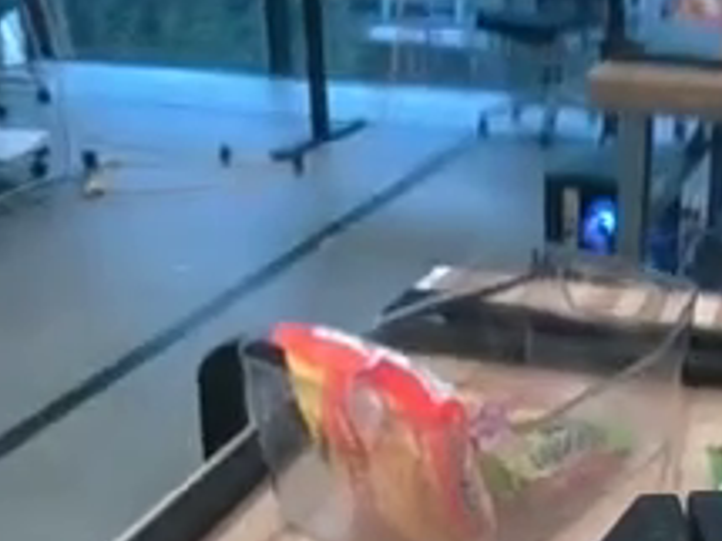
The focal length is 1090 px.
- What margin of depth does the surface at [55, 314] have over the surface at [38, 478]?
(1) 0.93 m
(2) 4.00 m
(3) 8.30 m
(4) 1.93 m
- 1
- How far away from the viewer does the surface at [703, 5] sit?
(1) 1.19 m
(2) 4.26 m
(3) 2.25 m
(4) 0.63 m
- 3
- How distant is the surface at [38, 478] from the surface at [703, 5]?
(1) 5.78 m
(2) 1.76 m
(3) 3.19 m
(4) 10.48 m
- 2
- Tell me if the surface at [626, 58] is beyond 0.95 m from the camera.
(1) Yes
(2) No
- 1
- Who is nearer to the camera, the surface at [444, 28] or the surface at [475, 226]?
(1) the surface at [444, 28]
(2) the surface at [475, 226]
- 2
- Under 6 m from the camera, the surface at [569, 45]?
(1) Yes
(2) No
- 1
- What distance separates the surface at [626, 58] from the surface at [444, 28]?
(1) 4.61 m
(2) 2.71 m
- 2
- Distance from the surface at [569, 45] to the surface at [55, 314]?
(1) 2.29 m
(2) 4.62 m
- 1
